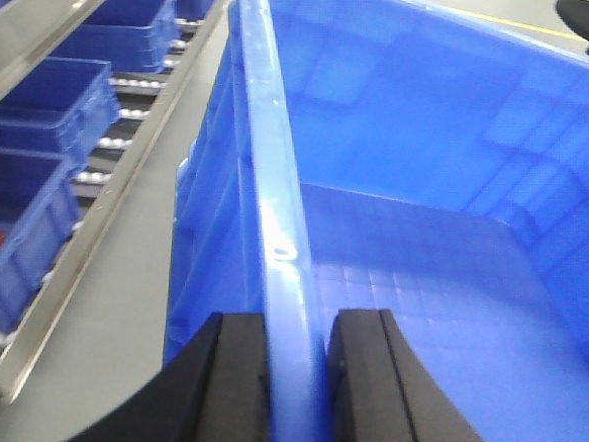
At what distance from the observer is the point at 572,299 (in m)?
0.419

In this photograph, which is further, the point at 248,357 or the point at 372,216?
the point at 372,216

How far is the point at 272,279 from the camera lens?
130mm

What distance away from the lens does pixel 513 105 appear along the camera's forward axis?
370mm

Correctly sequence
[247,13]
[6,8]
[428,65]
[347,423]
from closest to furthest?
[347,423], [247,13], [428,65], [6,8]

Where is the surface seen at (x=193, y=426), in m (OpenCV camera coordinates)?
(-0.015, 0.031, 0.078)

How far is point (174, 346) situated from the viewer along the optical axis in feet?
0.907

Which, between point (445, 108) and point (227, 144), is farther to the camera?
point (445, 108)

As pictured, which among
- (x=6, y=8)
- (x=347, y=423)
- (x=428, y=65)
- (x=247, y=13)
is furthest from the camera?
(x=6, y=8)

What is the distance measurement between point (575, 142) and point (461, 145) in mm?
99

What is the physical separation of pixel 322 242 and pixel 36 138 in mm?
916

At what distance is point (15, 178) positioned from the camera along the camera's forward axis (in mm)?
1071

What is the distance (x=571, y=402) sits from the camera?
363 millimetres

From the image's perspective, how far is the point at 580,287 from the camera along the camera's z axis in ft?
1.363

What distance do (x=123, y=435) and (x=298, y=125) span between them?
1.061ft

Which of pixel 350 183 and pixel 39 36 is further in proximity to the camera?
pixel 39 36

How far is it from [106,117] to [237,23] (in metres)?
1.127

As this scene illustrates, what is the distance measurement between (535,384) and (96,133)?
1.148 meters

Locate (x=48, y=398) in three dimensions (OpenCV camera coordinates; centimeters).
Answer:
(-51.1, 36.8, 106.2)

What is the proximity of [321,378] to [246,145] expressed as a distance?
0.105m

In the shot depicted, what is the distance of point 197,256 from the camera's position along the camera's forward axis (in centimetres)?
25.8

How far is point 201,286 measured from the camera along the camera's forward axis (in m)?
0.251

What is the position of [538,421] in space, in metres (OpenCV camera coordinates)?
(0.166, 0.136, 0.351)
